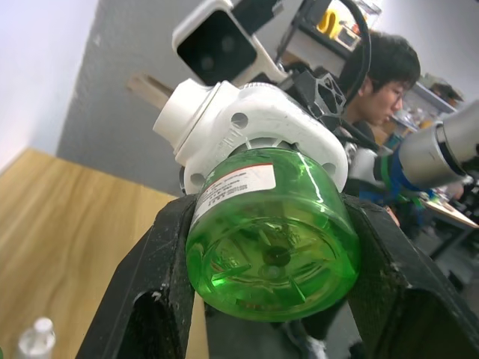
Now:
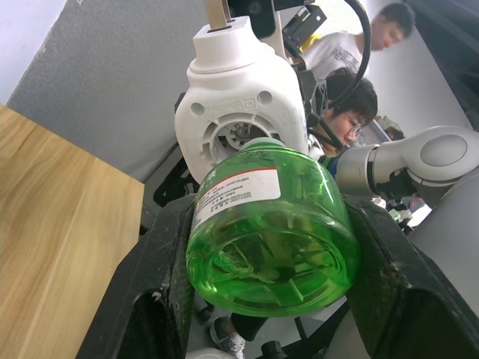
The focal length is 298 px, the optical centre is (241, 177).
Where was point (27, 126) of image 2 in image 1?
[75, 170]
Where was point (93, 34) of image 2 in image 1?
[115, 68]
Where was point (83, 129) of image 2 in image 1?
[125, 160]
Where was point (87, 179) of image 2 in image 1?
[138, 209]
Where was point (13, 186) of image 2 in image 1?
[72, 231]
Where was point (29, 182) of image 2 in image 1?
[86, 223]
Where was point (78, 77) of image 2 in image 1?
[111, 112]
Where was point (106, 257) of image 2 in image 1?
hidden
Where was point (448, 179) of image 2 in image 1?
out of view
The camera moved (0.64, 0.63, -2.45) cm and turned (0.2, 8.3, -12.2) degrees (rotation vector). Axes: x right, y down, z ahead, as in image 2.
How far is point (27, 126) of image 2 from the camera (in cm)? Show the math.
In image 1: (75, 170)
Lens distortion: small
Without the rotation = (75, 170) rotated by (-0.2, -8.3, 12.2) degrees = (19, 127)
Disparity in x = 19 - 27 = -8 px, too small to triangulate
Depth ≈ 47.0 cm
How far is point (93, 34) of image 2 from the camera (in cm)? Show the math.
In image 1: (115, 68)
Lens distortion: small
Without the rotation = (115, 68) rotated by (-0.2, -8.3, 12.2) degrees = (90, 31)
Disparity in x = 90 - 93 = -3 px, too small to triangulate
Depth ≈ 62.4 cm
